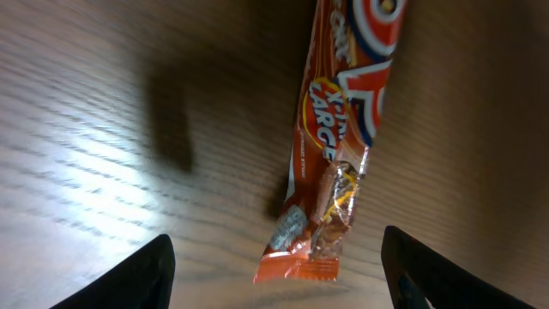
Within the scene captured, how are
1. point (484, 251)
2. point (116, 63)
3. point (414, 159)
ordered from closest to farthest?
point (116, 63) < point (414, 159) < point (484, 251)

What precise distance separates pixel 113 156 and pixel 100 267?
0.06m

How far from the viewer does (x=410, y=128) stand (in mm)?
146

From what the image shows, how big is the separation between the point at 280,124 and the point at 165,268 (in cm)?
7.3

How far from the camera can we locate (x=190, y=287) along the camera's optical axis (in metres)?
0.14

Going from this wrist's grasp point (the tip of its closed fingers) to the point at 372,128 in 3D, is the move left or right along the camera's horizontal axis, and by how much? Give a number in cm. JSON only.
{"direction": "right", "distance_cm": 3.6}

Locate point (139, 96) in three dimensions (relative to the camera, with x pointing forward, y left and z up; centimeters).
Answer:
(10.6, 5.1, 2.2)

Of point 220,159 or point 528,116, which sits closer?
point 220,159

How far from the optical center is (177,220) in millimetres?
129

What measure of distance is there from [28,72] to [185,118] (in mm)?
53

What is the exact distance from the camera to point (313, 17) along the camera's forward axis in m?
0.11

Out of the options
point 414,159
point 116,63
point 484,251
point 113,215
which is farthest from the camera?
point 484,251

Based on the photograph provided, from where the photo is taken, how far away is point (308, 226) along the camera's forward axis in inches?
4.60

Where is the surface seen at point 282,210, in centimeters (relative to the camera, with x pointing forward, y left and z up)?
(12.6, -0.5, -2.6)

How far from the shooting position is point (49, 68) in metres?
0.10

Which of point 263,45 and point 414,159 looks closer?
point 263,45

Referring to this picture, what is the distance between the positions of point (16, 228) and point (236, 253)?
9.3cm

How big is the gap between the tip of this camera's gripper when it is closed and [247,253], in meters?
0.06

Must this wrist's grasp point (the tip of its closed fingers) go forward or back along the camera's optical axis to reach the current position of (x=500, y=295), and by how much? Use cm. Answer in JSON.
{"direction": "back", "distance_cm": 4.0}

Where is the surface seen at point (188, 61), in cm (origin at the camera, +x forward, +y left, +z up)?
(10.6, 3.2, 3.5)

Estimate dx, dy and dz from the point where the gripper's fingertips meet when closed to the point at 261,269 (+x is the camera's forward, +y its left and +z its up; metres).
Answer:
(0.028, 0.005, -0.017)

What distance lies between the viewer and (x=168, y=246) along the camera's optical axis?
93 millimetres

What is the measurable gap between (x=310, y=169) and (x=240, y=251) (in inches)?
2.44

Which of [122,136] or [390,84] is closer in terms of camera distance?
[122,136]

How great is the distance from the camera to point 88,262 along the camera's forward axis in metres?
0.12

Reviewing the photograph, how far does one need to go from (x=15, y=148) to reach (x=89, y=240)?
4.7 cm

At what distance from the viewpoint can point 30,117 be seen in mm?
98
